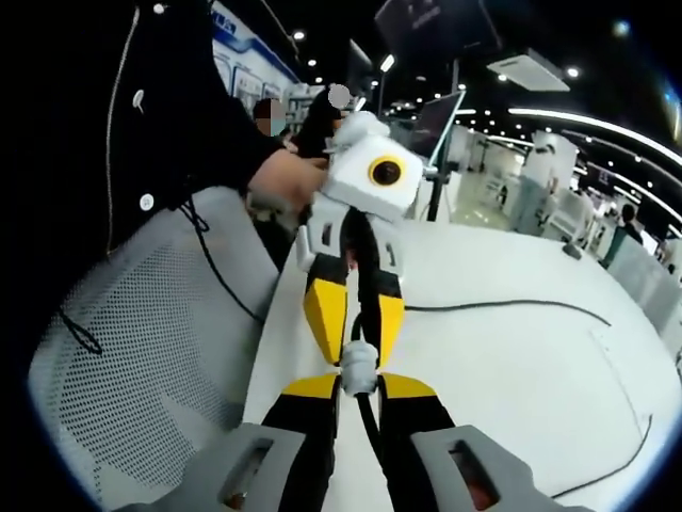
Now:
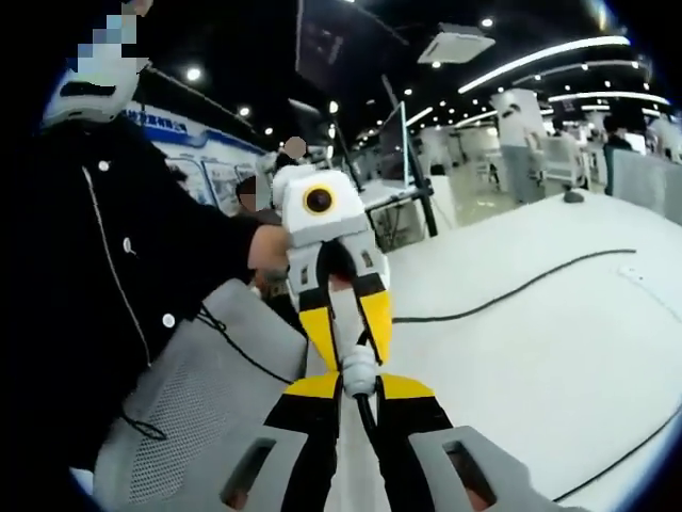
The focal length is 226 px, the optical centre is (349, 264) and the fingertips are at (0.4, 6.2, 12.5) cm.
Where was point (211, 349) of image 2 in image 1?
[182, 250]
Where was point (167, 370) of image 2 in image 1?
[127, 264]
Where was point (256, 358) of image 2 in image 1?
[225, 277]
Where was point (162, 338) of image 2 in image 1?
[132, 223]
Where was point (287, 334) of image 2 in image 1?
[262, 262]
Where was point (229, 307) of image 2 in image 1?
[215, 212]
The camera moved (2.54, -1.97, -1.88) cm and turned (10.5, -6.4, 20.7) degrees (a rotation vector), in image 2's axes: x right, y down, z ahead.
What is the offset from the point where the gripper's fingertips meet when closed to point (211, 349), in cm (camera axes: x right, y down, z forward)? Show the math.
Same point in image 1: (182, 250)
Lens distortion: large, but it has little effect on this depth
Corrected for the turn = (182, 250) rotated by (-10.5, 6.4, -20.7) degrees = (226, 343)
Parallax in x = 226 − 211 = 15 px
Pixels from centre = 226 − 349 = -123 px
Depth = (focal length × move right − pixels from centre × move ahead) ÷ parallax = (226 × 2.54 − (-123) × (-1.88)) ÷ 15 = (574.04 − 231.24) ÷ 15 = 342.8 ÷ 15 = 22.9 cm
Right of the camera ≈ -17.1 cm
Down from the camera ≈ 10.5 cm
Offset = (right, down, depth) − fingertips = (-17.1, 10.5, 22.9) − (0.4, 6.2, 12.5) = (-17.5, 4.3, 10.4) cm
If I closed now, would that point be between the fingertips? no
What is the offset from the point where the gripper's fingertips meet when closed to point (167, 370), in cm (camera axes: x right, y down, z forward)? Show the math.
Same point in image 1: (127, 264)
Lens distortion: large, but it has little effect on this depth
Corrected for the turn = (127, 264) rotated by (-10.5, 6.4, -20.7) degrees = (183, 374)
Parallax in x = 183 − 167 = 16 px
Pixels from centre = 183 − 349 = -166 px
Depth = (focal length × move right − pixels from centre × move ahead) ÷ parallax = (226 × 2.54 − (-166) × (-1.88)) ÷ 16 = (574.04 − 312.08) ÷ 16 = 261.96 ÷ 16 = 16.4 cm
Right of the camera ≈ -19.5 cm
Down from the camera ≈ 11.3 cm
Offset = (right, down, depth) − fingertips = (-19.5, 11.3, 16.4) − (0.4, 6.2, 12.5) = (-19.9, 5.1, 3.9) cm
If I closed now, would that point be between the fingertips? no
